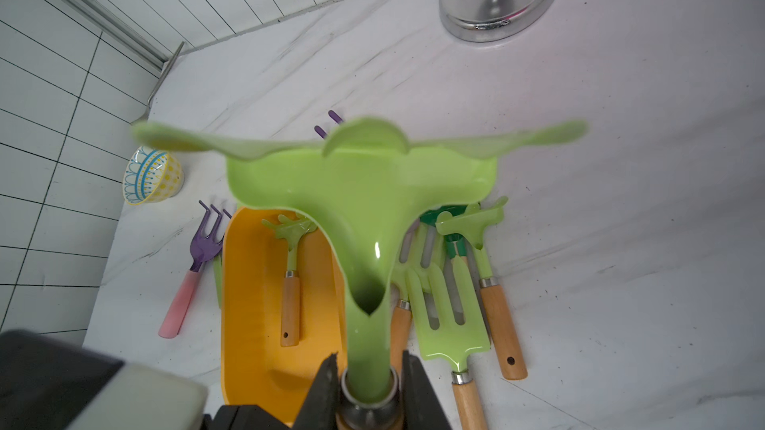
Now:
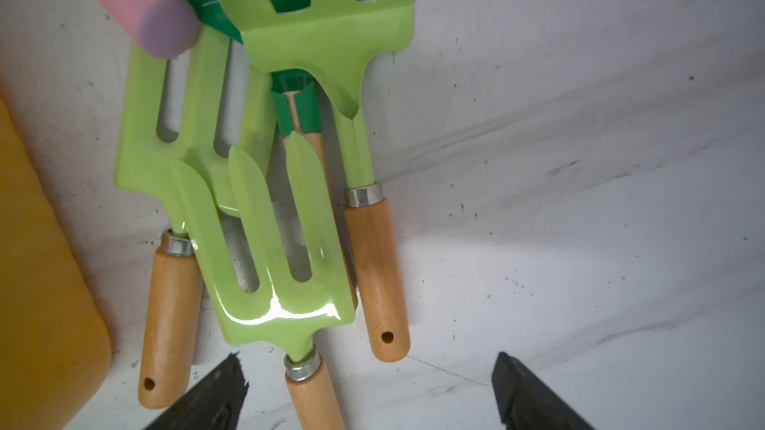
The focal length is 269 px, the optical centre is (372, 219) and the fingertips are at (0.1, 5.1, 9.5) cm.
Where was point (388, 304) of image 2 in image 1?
[508, 340]
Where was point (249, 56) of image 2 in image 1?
[437, 230]
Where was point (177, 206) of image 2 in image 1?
[405, 288]
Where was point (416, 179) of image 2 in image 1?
[516, 277]
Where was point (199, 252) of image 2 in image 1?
[414, 307]
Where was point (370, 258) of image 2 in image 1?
[495, 313]
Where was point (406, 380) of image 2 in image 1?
[532, 414]
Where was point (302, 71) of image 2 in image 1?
[457, 233]
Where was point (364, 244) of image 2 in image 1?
[491, 305]
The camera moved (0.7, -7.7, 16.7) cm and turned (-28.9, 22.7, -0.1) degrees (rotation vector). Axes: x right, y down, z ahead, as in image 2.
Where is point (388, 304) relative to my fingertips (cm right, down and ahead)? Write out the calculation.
Match in image 1: (508, 340)
Lens distortion: small
Without the rotation = (508, 340) rotated by (28.9, -22.7, 0.1) degrees = (384, 191)
Parallax in y = 191 - 304 = -113 px
Pixels from centre = 191 - 219 = -28 px
Depth = (focal length * move down - pixels from centre * move ahead) / parallax = (269 * (-7.7) - (-28) * 16.7) / (-113) = (-2071.3 - (-467.6)) / (-113) = -1603.7 / (-113) = 14.2 cm
Right of the camera: about 0.8 cm
Down from the camera: about 4.2 cm
From the fingertips = (right, down, depth) - fingertips = (0.8, 4.2, 14.2) - (0.1, 5.1, 9.5) = (0.7, -0.9, 4.7) cm
Between the fingers? no
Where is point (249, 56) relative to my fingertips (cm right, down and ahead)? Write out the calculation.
Match in image 1: (437, 230)
Lens distortion: small
Without the rotation = (437, 230) rotated by (28.9, -22.7, 0.1) degrees = (328, 84)
Parallax in x = 328 - 249 = 79 px
Pixels from centre = 328 - 372 = -44 px
Depth = (focal length * move right - pixels from centre * move ahead) / parallax = (269 * 0.7 - (-44) * 16.7) / 79 = (188.3 - (-734.8)) / 79 = 923.1 / 79 = 11.7 cm
Right of the camera: about -5.3 cm
Down from the camera: about -6.6 cm
From the fingertips = (right, down, depth) - fingertips = (-5.3, -6.6, 11.7) - (0.1, 5.1, 9.5) = (-5.4, -11.7, 2.2) cm
Between the fingers? no
